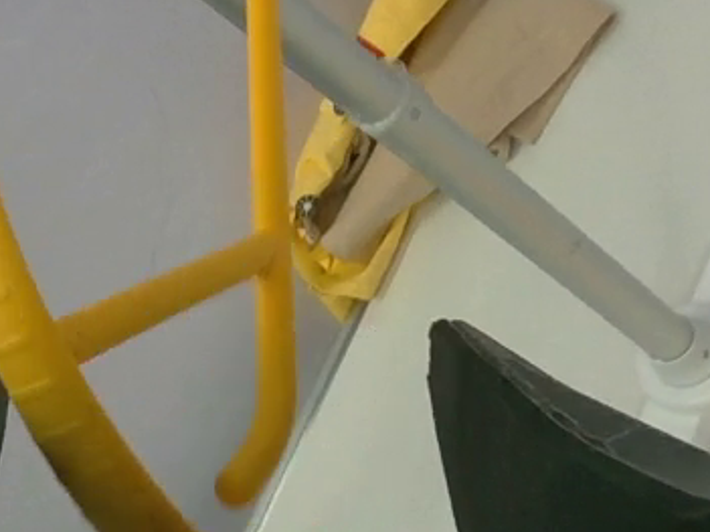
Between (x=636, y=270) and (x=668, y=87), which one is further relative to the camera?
(x=668, y=87)

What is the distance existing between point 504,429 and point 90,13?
0.56 meters

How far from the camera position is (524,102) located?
0.64 metres

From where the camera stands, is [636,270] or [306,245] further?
[306,245]

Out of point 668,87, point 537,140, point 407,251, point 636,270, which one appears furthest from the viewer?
point 407,251

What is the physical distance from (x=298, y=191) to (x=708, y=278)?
1.005 ft

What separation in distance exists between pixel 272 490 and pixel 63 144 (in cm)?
30.1

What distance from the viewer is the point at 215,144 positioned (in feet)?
2.22

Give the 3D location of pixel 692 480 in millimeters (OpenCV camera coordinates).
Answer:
(31, 20, 87)

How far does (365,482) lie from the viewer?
0.61 m

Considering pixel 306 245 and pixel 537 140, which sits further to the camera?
pixel 306 245

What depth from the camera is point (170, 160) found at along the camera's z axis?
25.84 inches

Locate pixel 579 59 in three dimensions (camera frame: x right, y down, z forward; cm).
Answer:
(15.6, -14.7, 64.3)

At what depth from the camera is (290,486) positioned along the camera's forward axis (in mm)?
654

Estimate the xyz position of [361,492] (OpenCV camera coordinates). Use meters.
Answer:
(0.002, 0.153, 0.604)

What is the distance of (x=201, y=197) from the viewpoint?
0.68 m

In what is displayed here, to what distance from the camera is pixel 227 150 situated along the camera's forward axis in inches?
26.98

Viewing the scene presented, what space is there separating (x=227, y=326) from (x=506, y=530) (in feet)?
1.99

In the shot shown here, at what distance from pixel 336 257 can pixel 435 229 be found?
7.7 cm

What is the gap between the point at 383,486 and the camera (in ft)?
1.95

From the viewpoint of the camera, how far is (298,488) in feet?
2.12

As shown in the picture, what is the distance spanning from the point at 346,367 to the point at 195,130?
0.706 ft

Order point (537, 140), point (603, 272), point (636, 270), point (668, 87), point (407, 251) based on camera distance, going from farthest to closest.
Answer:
point (407, 251), point (537, 140), point (668, 87), point (636, 270), point (603, 272)
